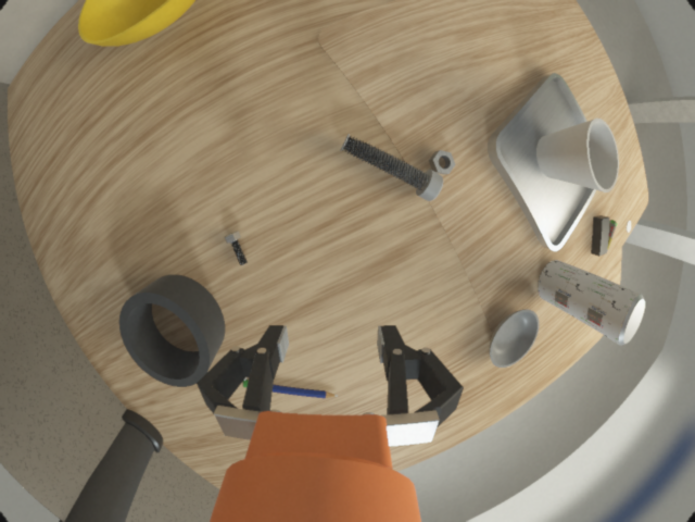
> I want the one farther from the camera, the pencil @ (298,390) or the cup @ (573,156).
pencil
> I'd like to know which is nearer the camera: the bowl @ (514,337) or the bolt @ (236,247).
bolt
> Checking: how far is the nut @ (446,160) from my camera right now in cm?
21.2
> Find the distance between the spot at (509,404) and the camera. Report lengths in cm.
32.4
